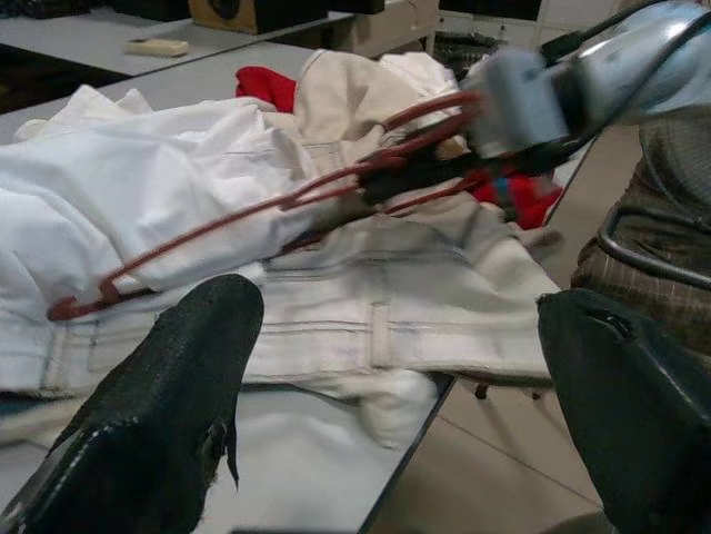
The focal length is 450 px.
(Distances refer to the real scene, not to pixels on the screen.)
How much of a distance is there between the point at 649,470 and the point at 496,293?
217 mm

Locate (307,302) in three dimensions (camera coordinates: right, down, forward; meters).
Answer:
(-0.034, 0.021, 0.286)

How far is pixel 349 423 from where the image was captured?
23.9 centimetres

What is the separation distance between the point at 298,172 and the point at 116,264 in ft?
0.468

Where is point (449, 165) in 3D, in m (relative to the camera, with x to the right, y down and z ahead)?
(0.053, -0.063, 0.277)

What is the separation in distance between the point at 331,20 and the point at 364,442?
3.655ft

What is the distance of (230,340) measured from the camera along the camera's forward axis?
8.3cm

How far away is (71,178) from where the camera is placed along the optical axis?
0.847 ft

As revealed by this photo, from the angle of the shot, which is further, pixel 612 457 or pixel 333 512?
pixel 333 512

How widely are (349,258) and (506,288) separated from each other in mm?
104

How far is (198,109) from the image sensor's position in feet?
1.127

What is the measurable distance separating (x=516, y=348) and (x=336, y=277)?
119mm

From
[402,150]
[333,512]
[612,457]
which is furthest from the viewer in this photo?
[402,150]

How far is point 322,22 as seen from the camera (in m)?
1.078

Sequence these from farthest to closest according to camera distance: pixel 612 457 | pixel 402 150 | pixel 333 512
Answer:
pixel 402 150, pixel 333 512, pixel 612 457

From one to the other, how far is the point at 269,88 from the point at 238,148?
0.961ft

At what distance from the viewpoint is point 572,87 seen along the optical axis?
0.839 ft

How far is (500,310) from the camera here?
273 millimetres

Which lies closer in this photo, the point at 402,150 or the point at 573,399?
the point at 573,399

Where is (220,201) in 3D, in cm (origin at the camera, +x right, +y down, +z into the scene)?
(-9.3, -4.4, 30.0)

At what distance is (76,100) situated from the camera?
509 mm

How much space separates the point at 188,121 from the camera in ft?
1.094
